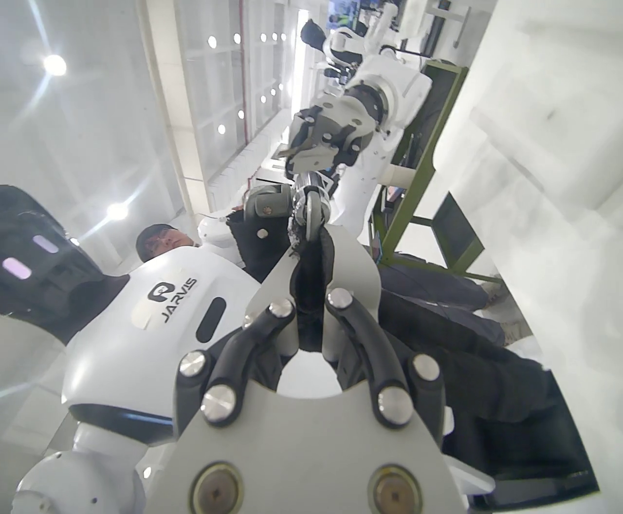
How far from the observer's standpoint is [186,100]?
407.5 centimetres

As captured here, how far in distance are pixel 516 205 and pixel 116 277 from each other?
25.31 inches

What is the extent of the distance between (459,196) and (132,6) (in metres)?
5.498

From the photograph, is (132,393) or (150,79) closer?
(132,393)

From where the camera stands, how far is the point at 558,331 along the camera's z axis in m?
0.226

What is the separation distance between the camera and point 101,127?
10.974 ft

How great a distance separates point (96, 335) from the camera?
0.952ft

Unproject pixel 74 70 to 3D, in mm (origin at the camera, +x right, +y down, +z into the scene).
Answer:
(-3170, -2401, 2777)

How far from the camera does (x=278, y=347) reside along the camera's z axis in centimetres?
8.1

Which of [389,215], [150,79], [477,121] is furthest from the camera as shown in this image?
[150,79]

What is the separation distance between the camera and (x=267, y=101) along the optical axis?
6.501m

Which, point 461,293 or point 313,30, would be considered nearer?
point 461,293

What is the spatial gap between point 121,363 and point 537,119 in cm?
59.8

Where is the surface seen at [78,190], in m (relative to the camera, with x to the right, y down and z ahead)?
(-3.458, -0.868, 3.269)

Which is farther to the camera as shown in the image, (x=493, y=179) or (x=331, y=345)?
(x=493, y=179)

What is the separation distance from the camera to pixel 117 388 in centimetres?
25.8

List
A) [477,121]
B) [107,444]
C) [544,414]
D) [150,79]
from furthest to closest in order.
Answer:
[150,79] > [544,414] > [477,121] > [107,444]

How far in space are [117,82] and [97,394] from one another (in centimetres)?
499.2

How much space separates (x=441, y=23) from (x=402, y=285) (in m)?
2.996

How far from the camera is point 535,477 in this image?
20.50 inches

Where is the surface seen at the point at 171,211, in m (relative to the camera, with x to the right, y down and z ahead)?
(-3.070, -0.815, 5.116)

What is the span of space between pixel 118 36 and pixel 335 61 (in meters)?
3.722

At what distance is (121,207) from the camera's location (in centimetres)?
395.7
